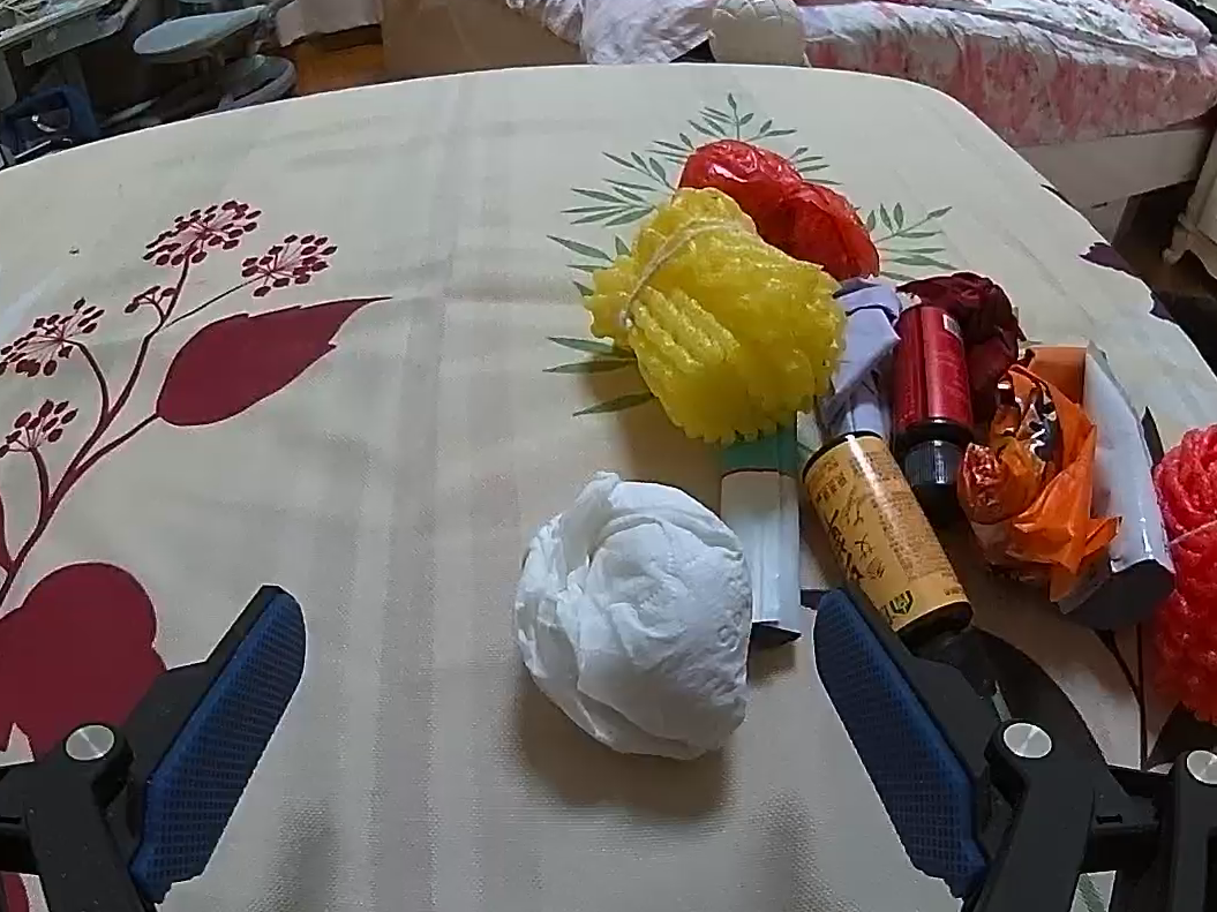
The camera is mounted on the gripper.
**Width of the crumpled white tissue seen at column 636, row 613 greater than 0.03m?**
yes

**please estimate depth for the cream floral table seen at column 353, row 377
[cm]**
21.4cm

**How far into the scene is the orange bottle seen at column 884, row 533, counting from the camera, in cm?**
14.4cm

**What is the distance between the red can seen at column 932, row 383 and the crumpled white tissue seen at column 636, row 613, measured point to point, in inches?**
4.4in

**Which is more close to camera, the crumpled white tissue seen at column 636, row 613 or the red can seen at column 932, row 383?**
the crumpled white tissue

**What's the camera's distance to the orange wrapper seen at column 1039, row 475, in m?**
0.137m

